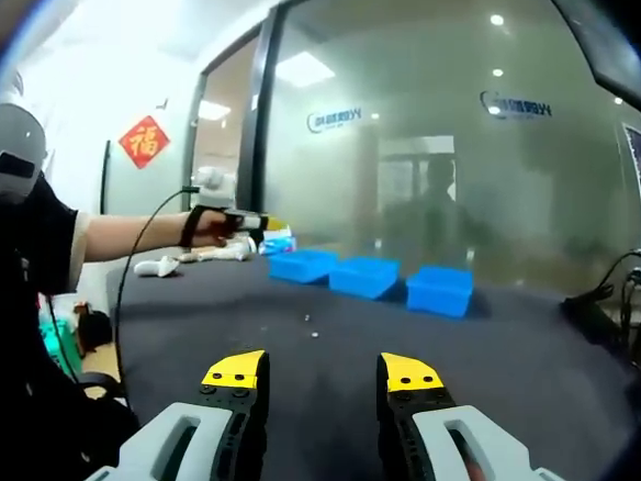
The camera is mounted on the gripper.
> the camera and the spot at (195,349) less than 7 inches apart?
no
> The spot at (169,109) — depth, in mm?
1351 millimeters
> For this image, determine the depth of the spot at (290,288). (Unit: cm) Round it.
50 centimeters
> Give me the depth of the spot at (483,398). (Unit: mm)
141 millimeters
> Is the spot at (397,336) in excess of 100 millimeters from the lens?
yes
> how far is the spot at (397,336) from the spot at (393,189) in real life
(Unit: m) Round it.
0.50 meters
